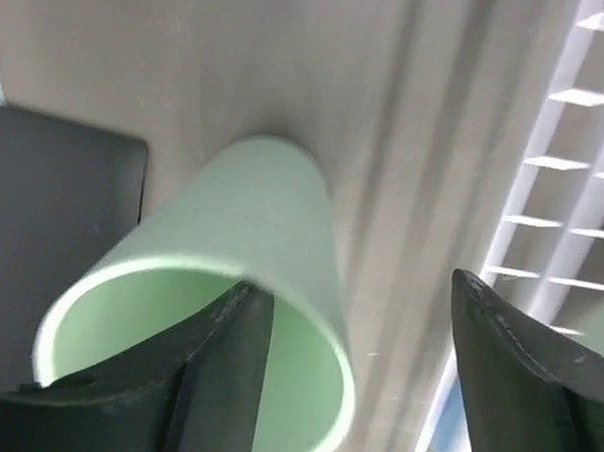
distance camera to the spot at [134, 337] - 18 cm
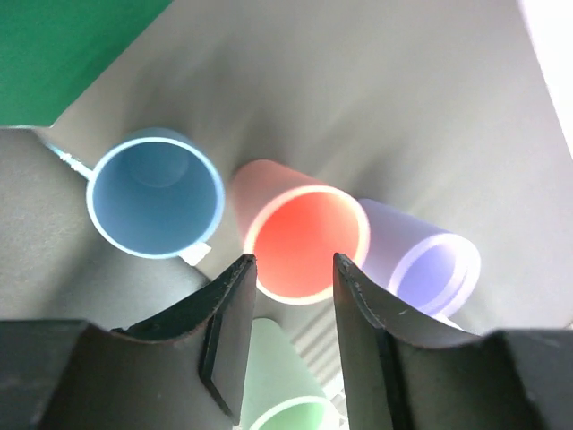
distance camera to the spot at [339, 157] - 36 cm
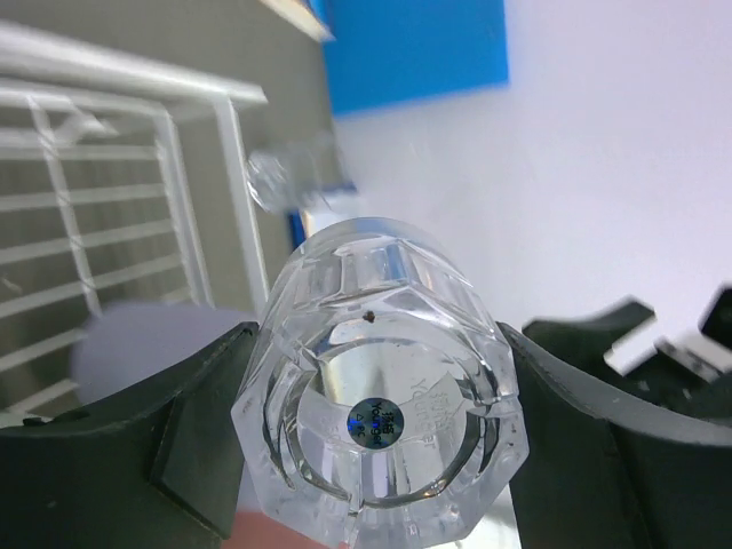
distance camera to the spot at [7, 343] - 26 cm
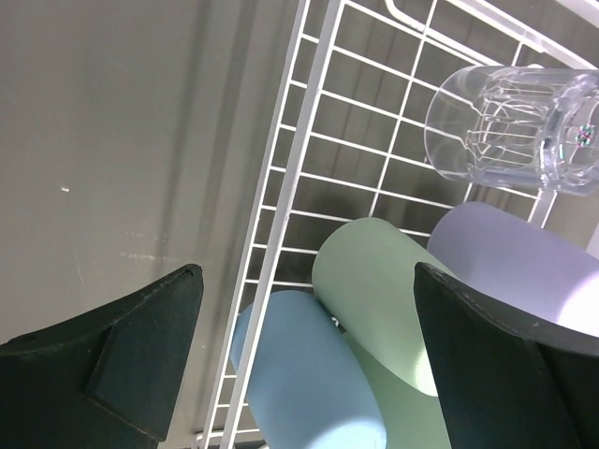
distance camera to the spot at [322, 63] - 16 cm
